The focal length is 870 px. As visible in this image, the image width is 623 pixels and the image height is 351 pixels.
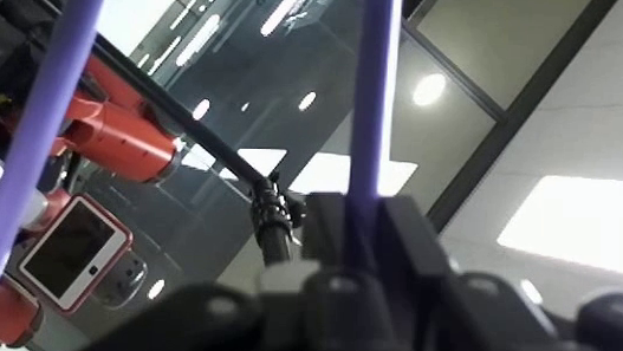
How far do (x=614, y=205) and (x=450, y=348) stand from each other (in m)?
2.610

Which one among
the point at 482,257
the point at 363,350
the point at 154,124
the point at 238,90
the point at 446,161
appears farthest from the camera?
the point at 238,90

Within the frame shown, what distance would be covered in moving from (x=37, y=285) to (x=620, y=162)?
1.759m

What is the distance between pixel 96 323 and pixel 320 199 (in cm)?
338.0

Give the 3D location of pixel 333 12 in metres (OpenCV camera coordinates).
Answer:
(0.093, -0.728, 3.882)

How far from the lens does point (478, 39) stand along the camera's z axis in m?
3.577

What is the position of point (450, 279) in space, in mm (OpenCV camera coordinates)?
(21, 16, 135)

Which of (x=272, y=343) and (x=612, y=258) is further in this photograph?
(x=612, y=258)

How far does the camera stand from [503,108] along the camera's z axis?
3520mm

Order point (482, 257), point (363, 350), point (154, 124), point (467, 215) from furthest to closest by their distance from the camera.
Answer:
point (467, 215) > point (482, 257) > point (154, 124) > point (363, 350)

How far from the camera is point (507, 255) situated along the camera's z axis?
9.383 ft

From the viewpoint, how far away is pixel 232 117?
398.4cm

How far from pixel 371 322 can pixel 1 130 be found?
7.274 ft

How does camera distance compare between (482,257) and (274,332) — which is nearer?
(274,332)

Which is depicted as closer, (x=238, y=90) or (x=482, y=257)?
(x=482, y=257)

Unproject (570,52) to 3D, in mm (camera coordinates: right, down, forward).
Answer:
(997, -482, 3520)

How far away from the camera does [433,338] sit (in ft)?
0.442

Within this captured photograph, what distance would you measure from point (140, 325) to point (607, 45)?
345.6 cm

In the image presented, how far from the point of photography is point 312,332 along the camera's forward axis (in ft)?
0.382

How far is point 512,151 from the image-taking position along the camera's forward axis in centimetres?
336.5

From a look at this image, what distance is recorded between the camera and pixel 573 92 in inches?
130.63

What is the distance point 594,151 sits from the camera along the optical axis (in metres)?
2.908
